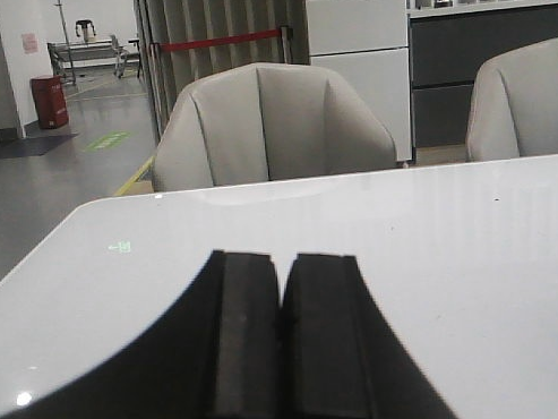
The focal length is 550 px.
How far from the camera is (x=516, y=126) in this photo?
1042mm

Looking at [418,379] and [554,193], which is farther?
[554,193]

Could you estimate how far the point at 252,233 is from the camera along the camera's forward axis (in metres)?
0.723

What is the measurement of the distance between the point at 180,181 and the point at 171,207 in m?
0.217

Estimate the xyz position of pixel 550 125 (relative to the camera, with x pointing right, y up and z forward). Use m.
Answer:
(0.519, 0.161, 1.053)

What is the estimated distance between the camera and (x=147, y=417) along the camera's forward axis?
0.225 feet

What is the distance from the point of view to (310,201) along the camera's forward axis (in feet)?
2.662

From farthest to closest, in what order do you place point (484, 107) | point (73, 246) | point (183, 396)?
point (484, 107)
point (73, 246)
point (183, 396)

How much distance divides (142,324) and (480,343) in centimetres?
30.4

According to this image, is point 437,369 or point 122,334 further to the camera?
point 122,334

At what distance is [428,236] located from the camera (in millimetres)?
656

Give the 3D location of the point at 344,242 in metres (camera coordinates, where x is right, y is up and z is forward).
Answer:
(0.078, -0.040, 0.665)

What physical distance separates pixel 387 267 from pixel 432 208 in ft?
0.577

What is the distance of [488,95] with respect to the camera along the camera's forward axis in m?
1.025

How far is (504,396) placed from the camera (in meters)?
0.398

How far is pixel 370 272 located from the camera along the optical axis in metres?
0.588

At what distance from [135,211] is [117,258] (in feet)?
0.547

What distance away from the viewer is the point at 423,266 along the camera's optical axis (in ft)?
1.925

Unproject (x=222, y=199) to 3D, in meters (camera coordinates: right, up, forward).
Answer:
(-0.088, 0.015, 0.859)

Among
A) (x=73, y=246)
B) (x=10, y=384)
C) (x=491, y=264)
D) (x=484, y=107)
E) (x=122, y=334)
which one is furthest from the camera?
(x=484, y=107)

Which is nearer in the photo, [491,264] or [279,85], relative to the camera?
[491,264]

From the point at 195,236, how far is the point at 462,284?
34.7 cm

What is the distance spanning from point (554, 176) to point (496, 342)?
0.441m
